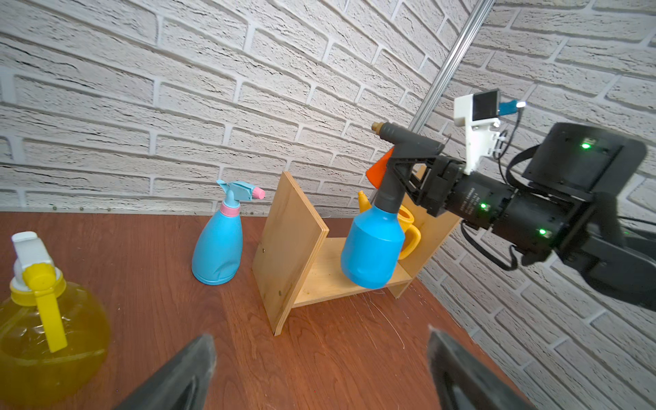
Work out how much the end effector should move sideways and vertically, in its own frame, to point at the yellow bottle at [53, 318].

213 millimeters left and 64 millimeters down

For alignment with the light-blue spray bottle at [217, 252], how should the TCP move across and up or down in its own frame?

181 millimeters left and 149 millimeters down

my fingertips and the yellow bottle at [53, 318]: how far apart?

232 millimeters

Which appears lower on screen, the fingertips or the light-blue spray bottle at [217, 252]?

the fingertips

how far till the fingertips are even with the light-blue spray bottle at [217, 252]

261 millimeters

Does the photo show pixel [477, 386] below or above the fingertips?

below

